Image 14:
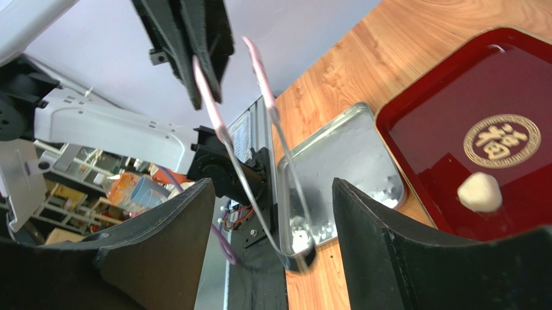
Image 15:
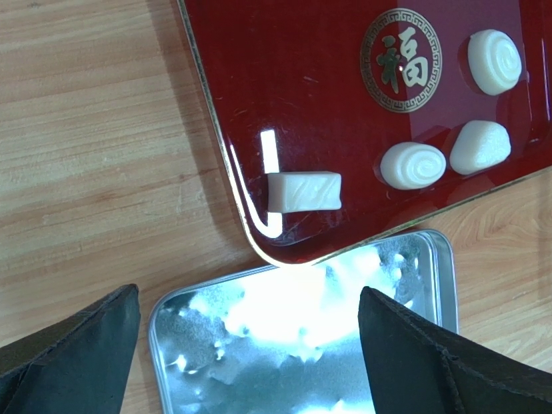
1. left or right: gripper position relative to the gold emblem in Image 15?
left
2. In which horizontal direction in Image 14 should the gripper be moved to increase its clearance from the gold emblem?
left
